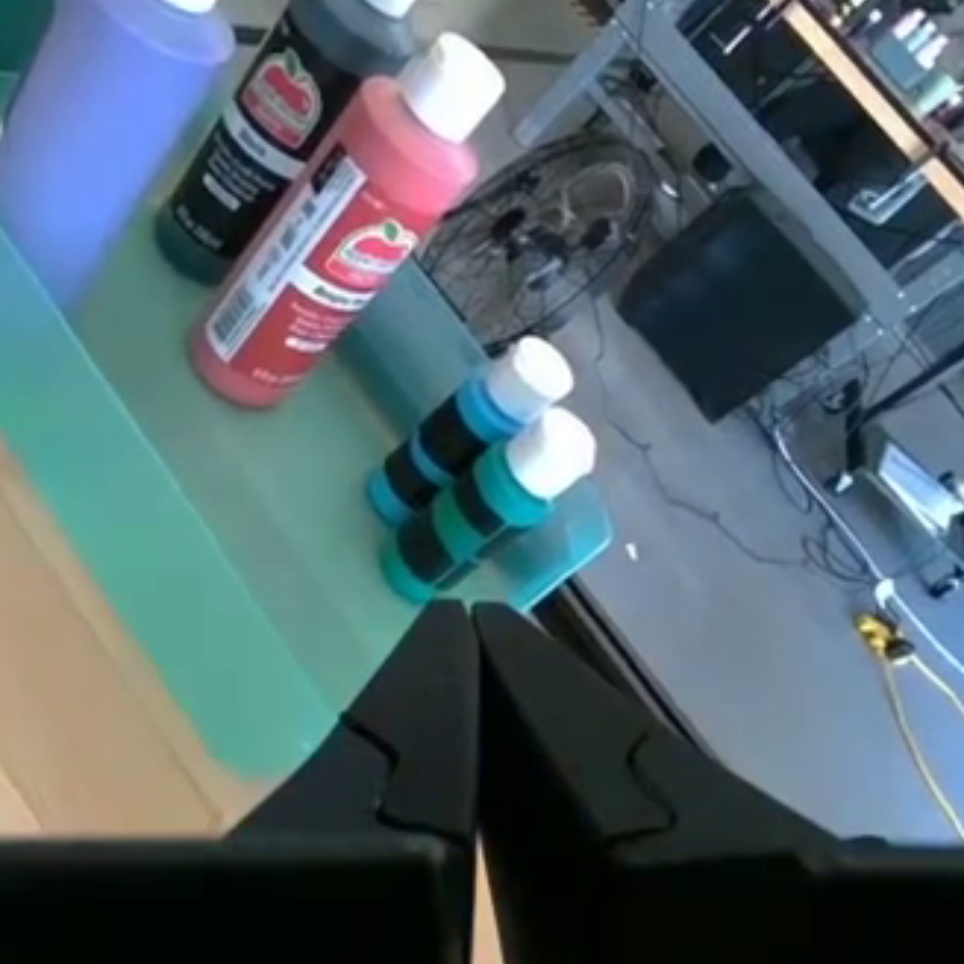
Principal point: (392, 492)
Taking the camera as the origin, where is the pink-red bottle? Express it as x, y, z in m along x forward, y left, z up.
0.320, 0.000, 0.102
